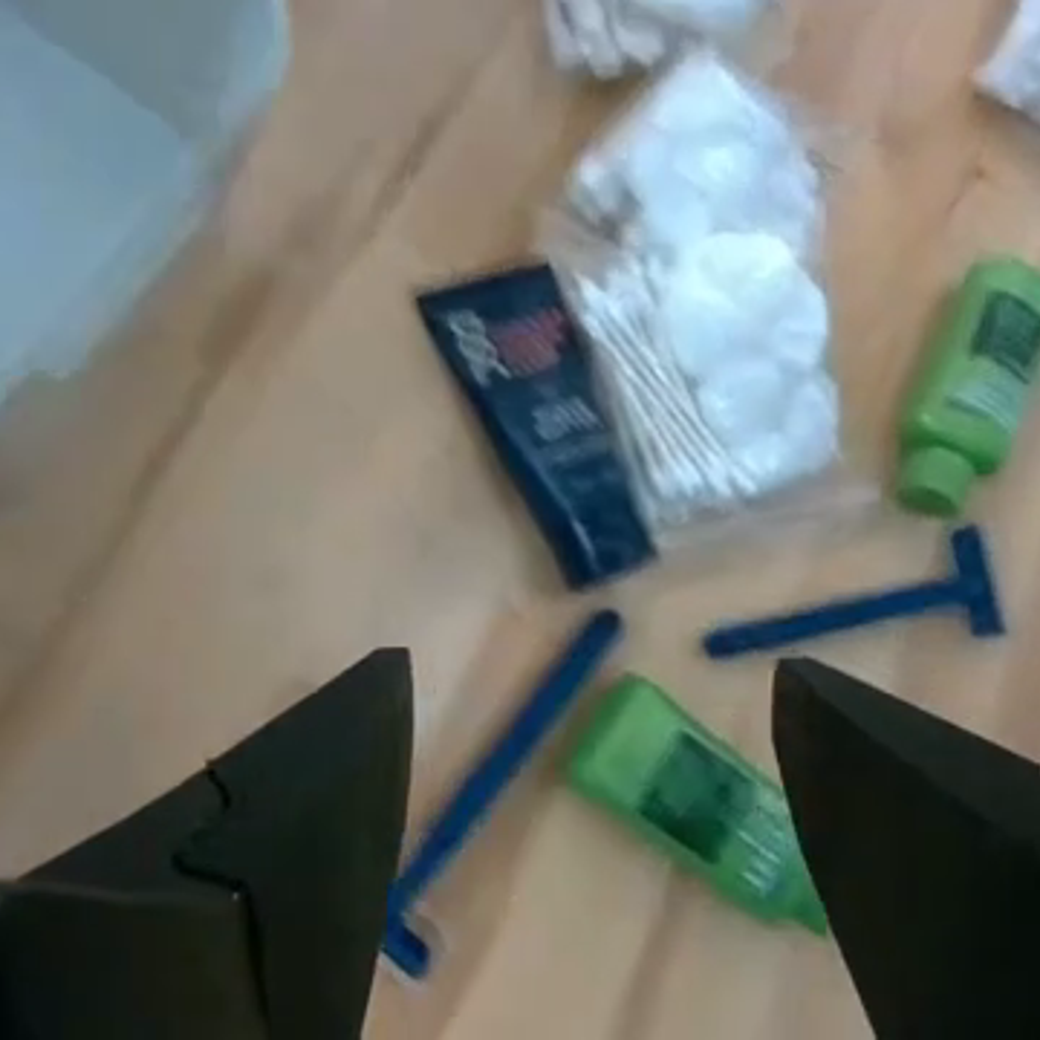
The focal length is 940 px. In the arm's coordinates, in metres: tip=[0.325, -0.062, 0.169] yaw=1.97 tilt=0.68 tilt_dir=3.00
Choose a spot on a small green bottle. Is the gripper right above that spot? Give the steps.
Small green bottle: at (975, 388)
Where the gripper would land: (324, 720)
Offset right in the image ≈ 0.207 m
Offset up in the image ≈ 0.110 m
Image right, in the arm's axes = (cos(yaw), sin(yaw)) = (cos(1.97), sin(1.97)) = (-0.389, 0.921)
Image up, in the arm's axes = (-sin(yaw), cos(yaw)) = (-0.921, -0.389)
Move = offset right · image right + offset up · image up = 0.207 · (-0.389, 0.921) + 0.110 · (-0.921, -0.389) = (-0.182, 0.148) m
Goal = tip + move = (0.325, -0.062) + (-0.182, 0.148) = (0.143, 0.086) m
Distance to move = √((-0.182)² + 0.148²) = 0.235 m
Lined up (within 0.02 m)? 0.235 ≥ 0.02, so no
